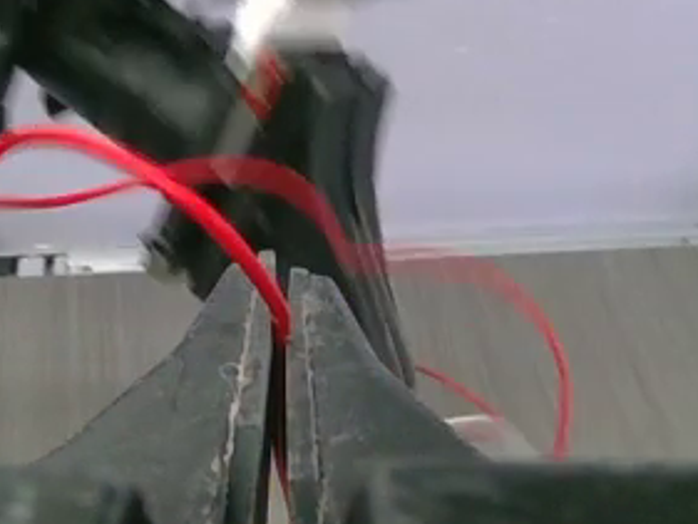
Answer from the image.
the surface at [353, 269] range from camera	387 millimetres.
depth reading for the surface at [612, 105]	941 millimetres.
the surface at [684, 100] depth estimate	950 millimetres.
